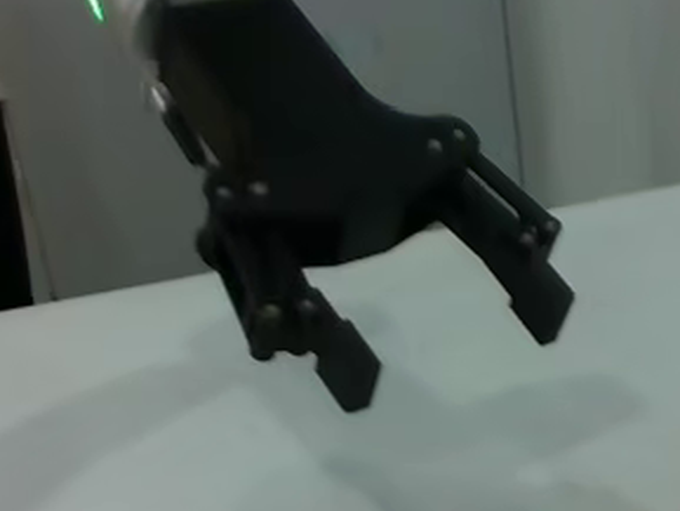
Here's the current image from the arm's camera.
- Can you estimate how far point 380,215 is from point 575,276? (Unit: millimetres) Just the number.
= 336
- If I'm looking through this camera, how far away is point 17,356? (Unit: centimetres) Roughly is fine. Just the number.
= 69
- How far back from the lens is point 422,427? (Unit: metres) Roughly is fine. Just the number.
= 0.57
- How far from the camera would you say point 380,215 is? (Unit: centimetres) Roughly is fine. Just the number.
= 39
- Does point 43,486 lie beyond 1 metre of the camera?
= no
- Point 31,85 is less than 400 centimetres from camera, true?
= yes
